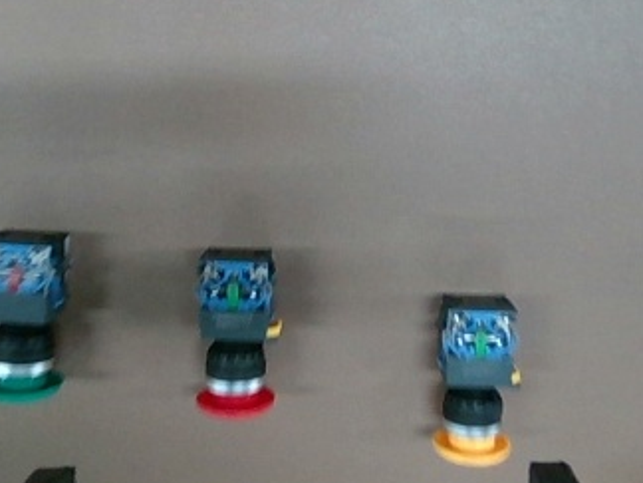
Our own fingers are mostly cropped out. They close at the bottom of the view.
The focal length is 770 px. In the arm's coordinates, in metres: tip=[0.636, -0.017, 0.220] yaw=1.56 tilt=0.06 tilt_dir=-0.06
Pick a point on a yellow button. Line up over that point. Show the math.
Yellow button: at (473, 384)
Where the gripper would land: (328, 240)
Error right in the image ≈ 0.069 m
Error up in the image ≈ -0.066 m
Image right, in the arm's axes = (cos(yaw), sin(yaw)) = (cos(1.56), sin(1.56)) = (0.011, 1.000)
Image up, in the arm's axes = (-sin(yaw), cos(yaw)) = (-1.000, 0.011)
Move = error right × image right + error up × image up = 0.069 × (0.011, 1.000) + (-0.066) × (-1.000, 0.011) = (0.067, 0.068) m
Goal = tip + move = (0.636, -0.017) + (0.067, 0.068) = (0.703, 0.051) m
Distance to move = √(0.067² + 0.068²) = 0.095 m
Lined up before moving (within 0.02 m)? 0.095 ≥ 0.02, so no
